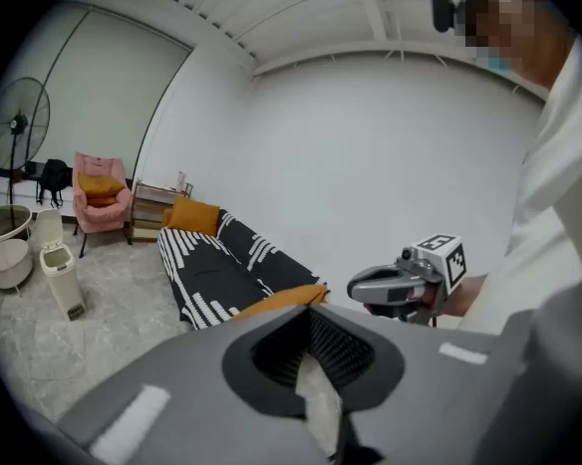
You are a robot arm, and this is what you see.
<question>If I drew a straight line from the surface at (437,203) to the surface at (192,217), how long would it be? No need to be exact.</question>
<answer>~2.1 meters</answer>
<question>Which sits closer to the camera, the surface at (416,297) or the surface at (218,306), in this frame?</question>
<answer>Closer: the surface at (416,297)</answer>
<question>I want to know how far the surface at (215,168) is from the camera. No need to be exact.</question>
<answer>That's 2.0 meters.</answer>
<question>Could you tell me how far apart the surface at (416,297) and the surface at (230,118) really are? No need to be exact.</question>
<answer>Around 2.7 meters.</answer>
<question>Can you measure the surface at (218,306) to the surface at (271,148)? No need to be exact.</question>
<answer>It comes to 1.5 meters.</answer>
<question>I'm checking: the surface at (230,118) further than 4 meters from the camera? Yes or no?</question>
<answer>No</answer>
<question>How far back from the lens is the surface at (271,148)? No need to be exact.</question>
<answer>Roughly 1.4 meters from the viewpoint.</answer>
